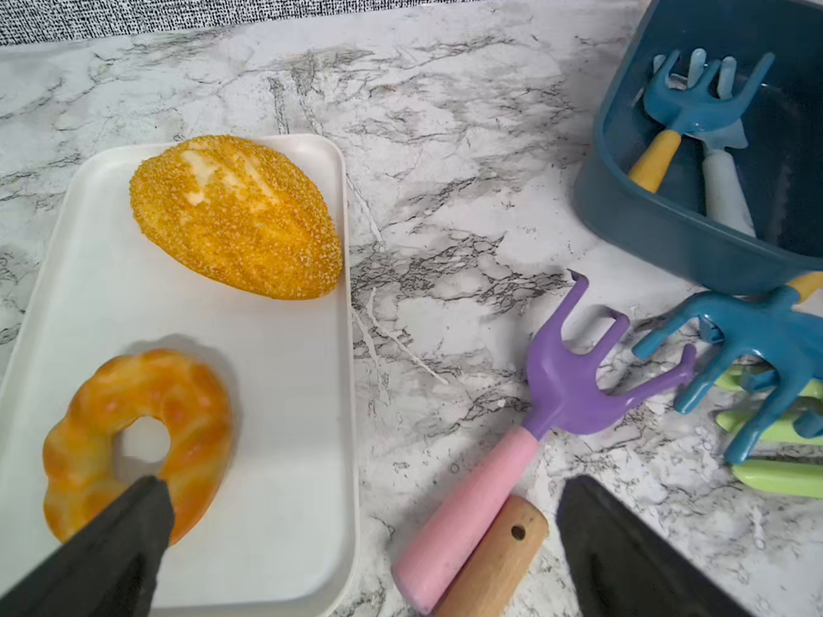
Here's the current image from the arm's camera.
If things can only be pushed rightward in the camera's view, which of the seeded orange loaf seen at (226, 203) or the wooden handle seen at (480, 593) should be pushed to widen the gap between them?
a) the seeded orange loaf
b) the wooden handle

b)

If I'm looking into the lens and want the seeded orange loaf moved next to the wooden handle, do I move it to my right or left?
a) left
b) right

a)

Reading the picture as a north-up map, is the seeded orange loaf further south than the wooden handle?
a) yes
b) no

b)

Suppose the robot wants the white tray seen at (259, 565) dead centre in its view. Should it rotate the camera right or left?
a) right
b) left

b)

